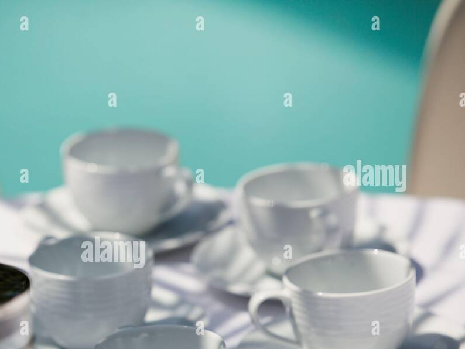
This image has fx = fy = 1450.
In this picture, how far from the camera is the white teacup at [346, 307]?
Around 40.4in.

